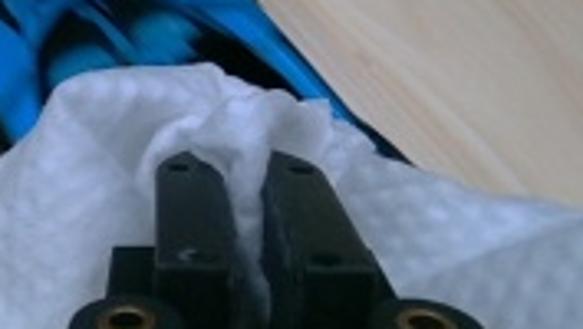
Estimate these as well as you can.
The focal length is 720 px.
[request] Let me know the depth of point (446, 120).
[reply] The depth is 18.0 cm.
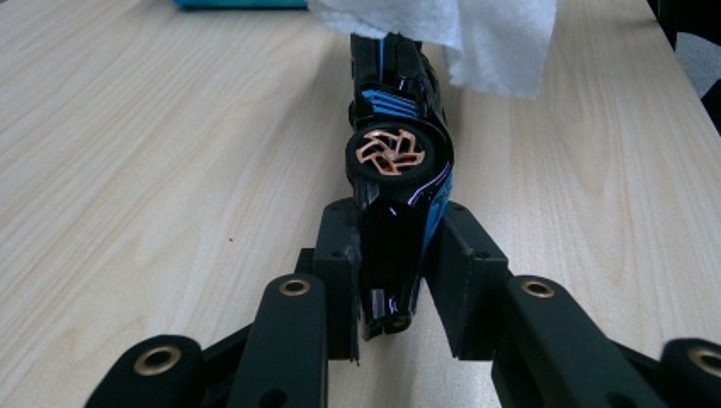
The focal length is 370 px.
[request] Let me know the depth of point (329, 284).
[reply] The depth is 7.3 cm.
